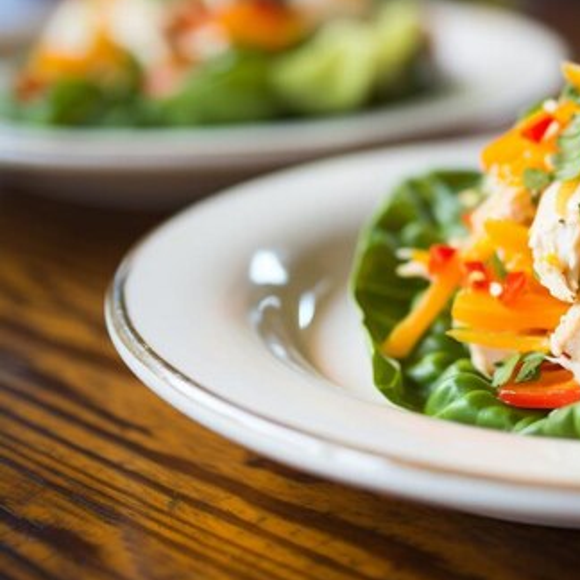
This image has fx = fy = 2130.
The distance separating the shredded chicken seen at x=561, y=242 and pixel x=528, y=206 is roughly 3.2 cm.
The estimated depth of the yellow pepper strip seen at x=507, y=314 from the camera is 56.7 cm.
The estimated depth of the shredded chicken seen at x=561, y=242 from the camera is 56.0 cm.
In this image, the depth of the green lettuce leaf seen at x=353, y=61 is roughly 86.7 cm.
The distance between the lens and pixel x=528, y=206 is 58.8 cm.
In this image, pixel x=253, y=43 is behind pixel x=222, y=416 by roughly 40.0 cm.
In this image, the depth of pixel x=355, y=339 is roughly 61.7 cm.
